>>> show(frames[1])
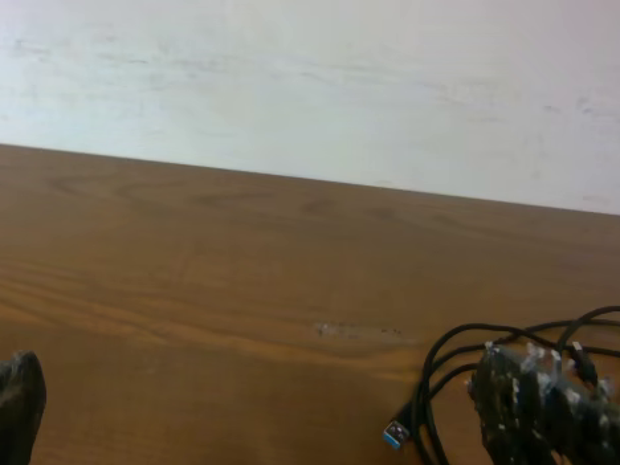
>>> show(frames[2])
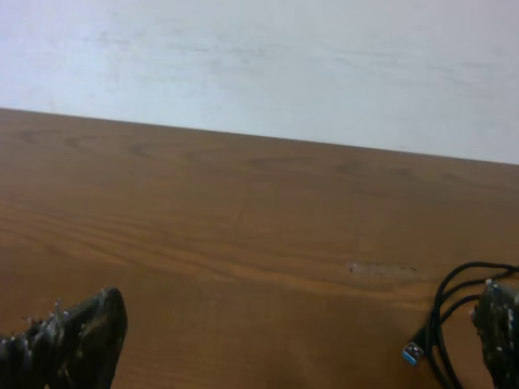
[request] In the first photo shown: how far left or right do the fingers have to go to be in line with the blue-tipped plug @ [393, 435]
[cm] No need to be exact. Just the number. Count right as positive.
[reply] 9
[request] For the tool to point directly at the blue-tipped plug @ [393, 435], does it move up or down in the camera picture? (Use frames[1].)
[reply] down
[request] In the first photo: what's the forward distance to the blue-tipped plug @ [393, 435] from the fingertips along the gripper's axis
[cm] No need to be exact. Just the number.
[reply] 12
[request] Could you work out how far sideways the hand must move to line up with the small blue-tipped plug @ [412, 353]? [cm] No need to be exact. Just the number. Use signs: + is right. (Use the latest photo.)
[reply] 9
